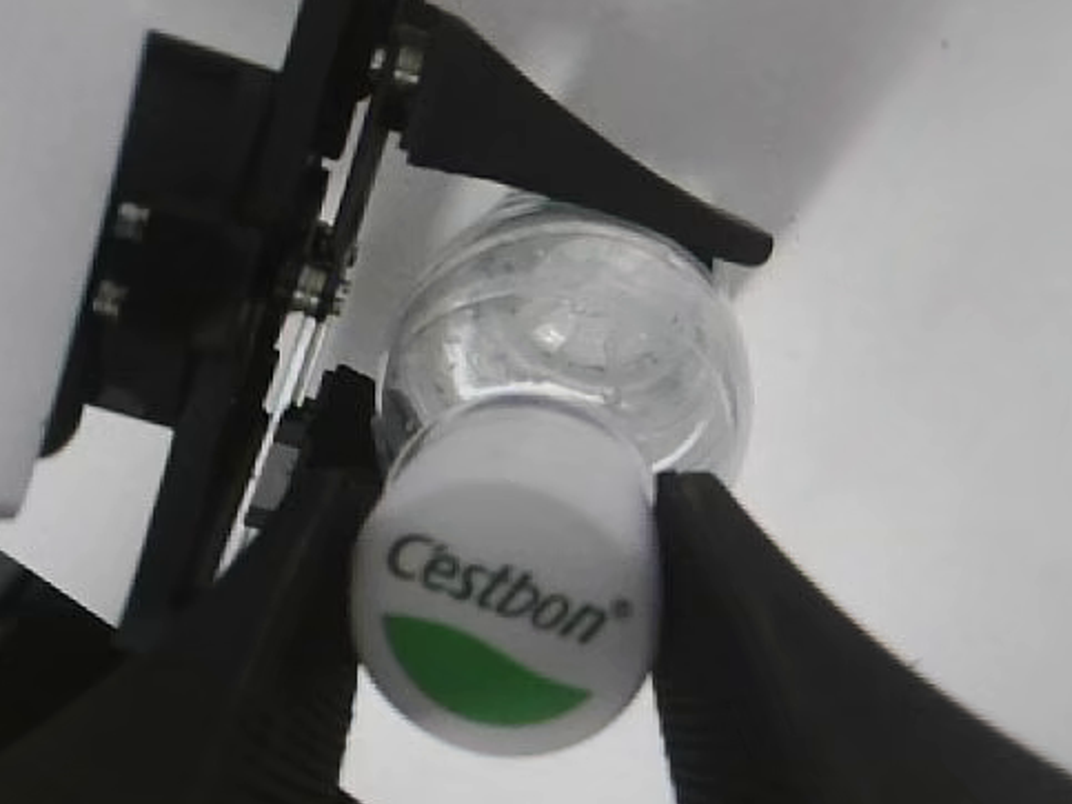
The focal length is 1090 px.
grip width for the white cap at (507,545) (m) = 0.030
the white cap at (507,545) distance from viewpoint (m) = 0.104
